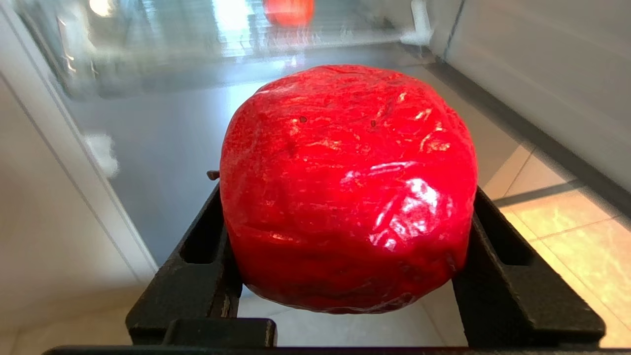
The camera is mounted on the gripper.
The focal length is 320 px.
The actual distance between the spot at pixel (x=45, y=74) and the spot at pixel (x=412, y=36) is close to 595 millimetres.
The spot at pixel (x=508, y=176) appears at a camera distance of 1219 millimetres.
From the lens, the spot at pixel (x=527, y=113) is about 348 millimetres away.
